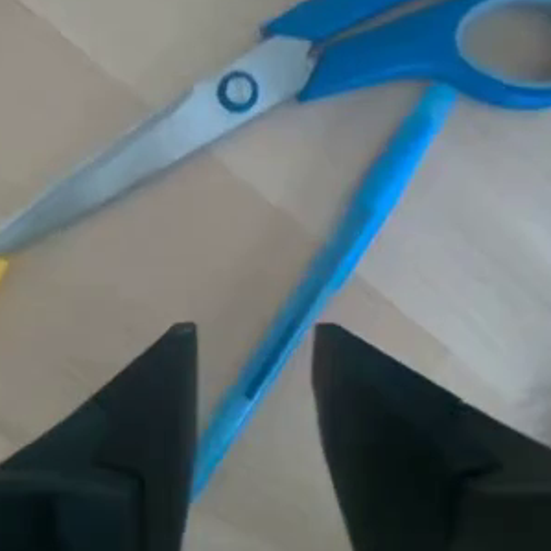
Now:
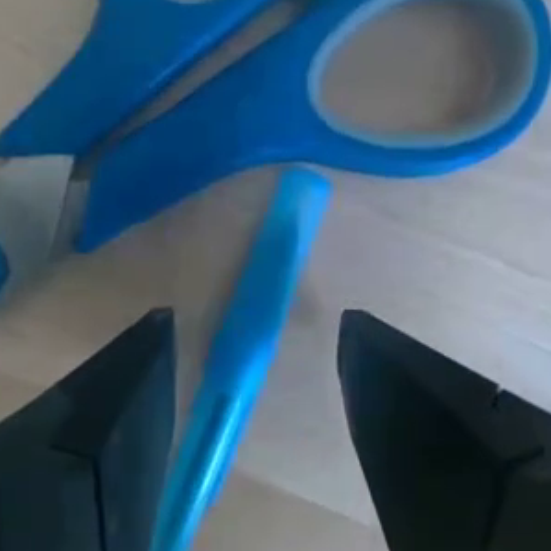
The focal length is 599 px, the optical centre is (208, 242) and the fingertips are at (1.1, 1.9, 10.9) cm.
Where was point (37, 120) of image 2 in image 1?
[295, 17]
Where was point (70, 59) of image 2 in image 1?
out of view
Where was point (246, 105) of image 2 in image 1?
[414, 39]
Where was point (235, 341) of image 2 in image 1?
[380, 179]
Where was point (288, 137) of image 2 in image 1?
[436, 63]
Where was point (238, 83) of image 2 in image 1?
[412, 26]
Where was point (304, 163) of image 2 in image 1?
[443, 81]
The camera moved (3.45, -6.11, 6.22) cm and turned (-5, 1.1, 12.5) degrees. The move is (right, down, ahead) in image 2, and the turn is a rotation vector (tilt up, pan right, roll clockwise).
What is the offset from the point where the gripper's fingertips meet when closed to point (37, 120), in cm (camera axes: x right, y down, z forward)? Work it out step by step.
Same point in image 1: (295, 17)
Lens distortion: small
With the camera's turn undone = (295, 17) rotated by (5, -1.1, -12.5) degrees = (228, -57)
Parallax in x = 228 − 37 = 191 px
Pixels from centre = 228 − 208 = 20 px
Depth = (focal length × move right − pixels from centre × move ahead) ÷ parallax = (599 × 3.45 − 20 × 6.22) ÷ 191 = (2066.55 − 124.4) ÷ 191 = 1942.15 ÷ 191 = 10.2 cm
Right of the camera = (x − centre x) × depth ÷ focal length = (37 − 208) × 10.2 ÷ 599 = -2.9 cm
Down from the camera = (y − centre y) × depth ÷ focal length = (120 − 242) × 10.2 ÷ 599 = -2.1 cm
From the fingertips = (right, down, depth) − fingertips = (-2.9, -2.1, 10.2) − (1.1, 1.9, 10.9) = (-4.0, -4.0, -0.7) cm
Would closing now pinch that exact spot? no
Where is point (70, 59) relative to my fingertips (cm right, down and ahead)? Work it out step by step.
Same point in image 1: out of view, so can't triangulate
Depth by eye ≈ 10.2 cm
Right of the camera = (x − centre x) × depth ÷ focal length = (70 − 208) × 10.2 ÷ 599 = -2.3 cm
Down from the camera = (y − centre y) × depth ÷ focal length = (59 − 242) × 10.2 ÷ 599 = -3.1 cm
From the fingertips = (right, down, depth) − fingertips = (-2.3, -3.1, 10.2) − (1.1, 1.9, 10.9) = (-3.4, -5.0, -0.7) cm
Would closing now pinch that exact spot? no
